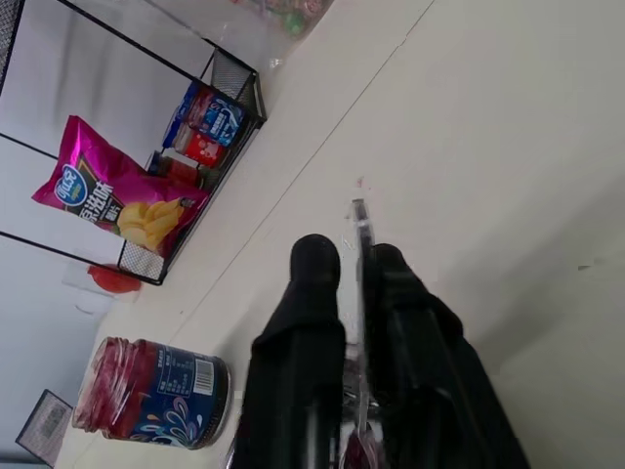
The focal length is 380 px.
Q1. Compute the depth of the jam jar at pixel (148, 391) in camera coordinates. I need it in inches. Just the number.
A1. 9.3

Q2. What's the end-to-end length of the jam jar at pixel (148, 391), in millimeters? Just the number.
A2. 96

